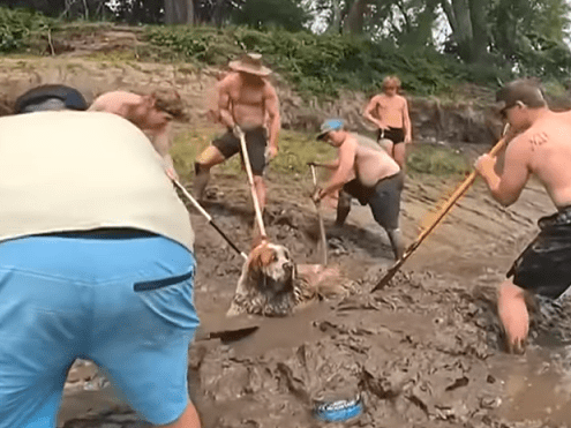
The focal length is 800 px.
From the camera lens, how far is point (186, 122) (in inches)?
439

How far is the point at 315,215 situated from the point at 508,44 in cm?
1266

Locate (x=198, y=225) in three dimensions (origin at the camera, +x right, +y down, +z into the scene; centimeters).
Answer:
(-79, 11, 742)

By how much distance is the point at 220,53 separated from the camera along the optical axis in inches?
551

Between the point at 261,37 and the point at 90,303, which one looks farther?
the point at 261,37

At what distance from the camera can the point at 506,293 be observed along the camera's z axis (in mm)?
4878

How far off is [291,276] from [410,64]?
12.0 metres

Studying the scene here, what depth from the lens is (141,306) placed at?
216 centimetres

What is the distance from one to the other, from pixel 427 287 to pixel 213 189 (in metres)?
3.23

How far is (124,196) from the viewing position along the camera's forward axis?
2.18 metres

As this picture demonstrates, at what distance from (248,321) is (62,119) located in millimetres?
3278

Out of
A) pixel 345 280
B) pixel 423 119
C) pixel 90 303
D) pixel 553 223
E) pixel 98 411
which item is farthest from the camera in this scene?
pixel 423 119

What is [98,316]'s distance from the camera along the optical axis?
2119mm

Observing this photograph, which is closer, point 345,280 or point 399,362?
point 399,362

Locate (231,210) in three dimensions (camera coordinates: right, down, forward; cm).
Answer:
(-53, -3, 790)

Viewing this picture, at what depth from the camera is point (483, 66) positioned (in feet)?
59.0

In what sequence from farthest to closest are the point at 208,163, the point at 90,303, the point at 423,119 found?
the point at 423,119
the point at 208,163
the point at 90,303

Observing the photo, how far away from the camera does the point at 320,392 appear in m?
4.04

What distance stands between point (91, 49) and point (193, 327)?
11.8 m

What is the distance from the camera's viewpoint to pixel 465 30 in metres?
18.5

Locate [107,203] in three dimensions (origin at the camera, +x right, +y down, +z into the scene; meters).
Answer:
(-0.47, -0.03, 2.15)

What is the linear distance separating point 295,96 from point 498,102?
9308 mm

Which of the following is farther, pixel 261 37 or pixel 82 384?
pixel 261 37
